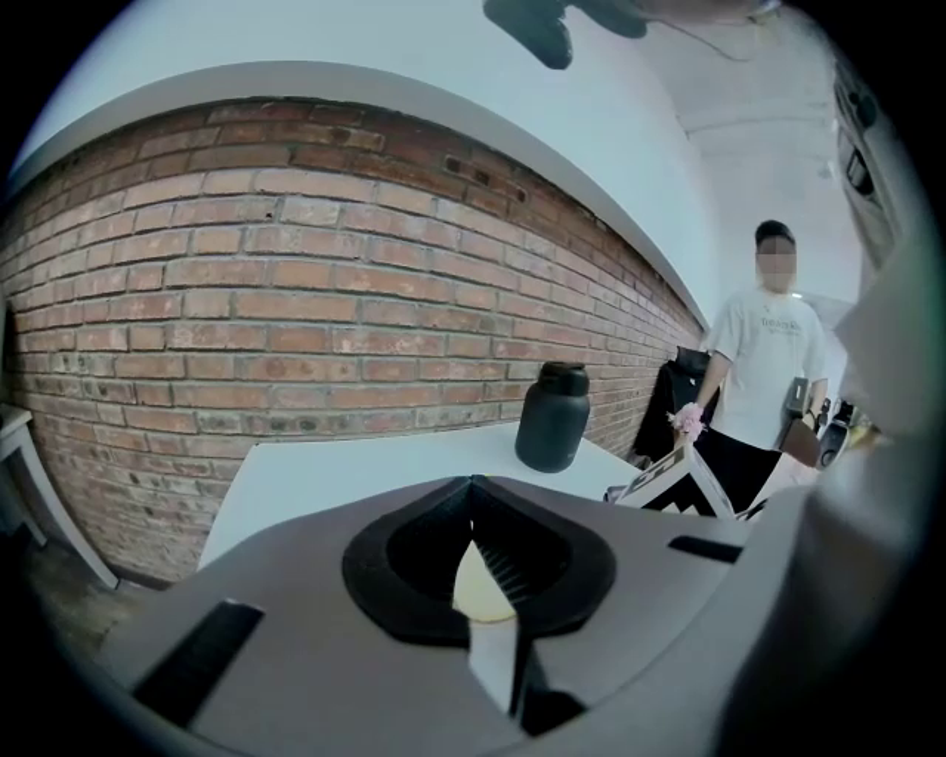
true width of the bottle @ 556,408: 5.0 in.
